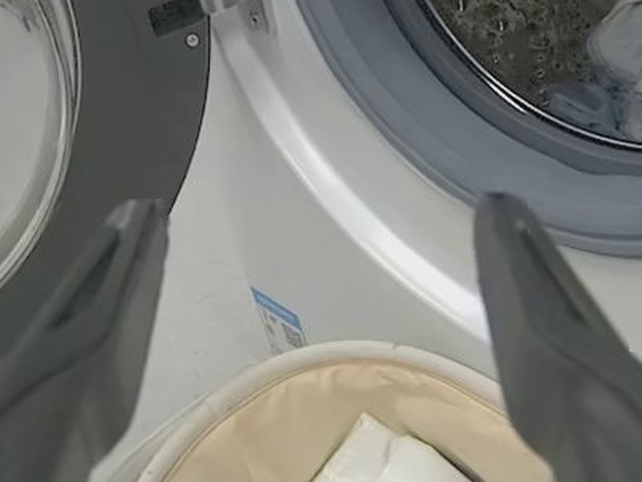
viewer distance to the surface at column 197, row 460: 48 cm.
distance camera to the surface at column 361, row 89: 44 cm.
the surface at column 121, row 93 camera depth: 43 cm.
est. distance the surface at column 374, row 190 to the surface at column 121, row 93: 16 cm.
